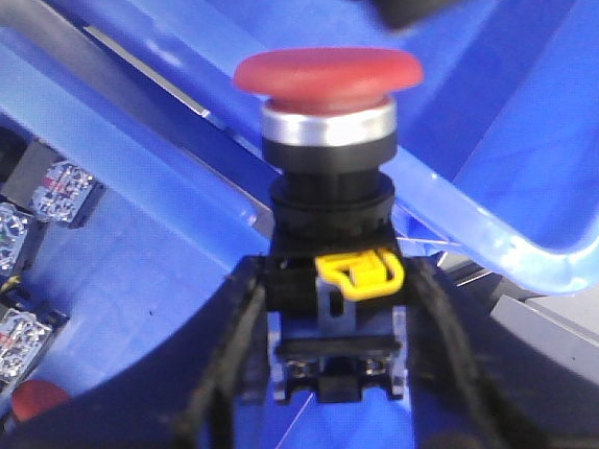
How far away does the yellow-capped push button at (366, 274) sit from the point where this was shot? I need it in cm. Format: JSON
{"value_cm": 10.8}
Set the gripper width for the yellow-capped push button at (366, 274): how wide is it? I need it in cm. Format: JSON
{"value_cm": 1.1}
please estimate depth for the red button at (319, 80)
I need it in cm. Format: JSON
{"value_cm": 10.0}
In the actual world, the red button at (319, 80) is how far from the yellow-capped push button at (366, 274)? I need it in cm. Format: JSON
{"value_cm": 4.1}
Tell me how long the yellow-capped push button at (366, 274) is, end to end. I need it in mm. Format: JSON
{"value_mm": 17}
